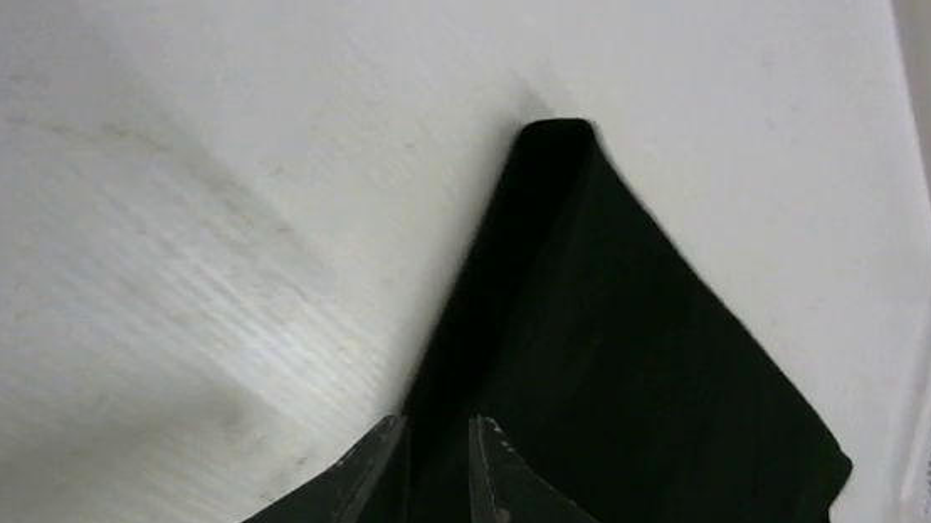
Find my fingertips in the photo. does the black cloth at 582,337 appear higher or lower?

higher

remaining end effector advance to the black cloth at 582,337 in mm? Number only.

91

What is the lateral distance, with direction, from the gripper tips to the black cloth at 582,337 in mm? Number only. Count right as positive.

+55

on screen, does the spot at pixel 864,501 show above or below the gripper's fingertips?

below

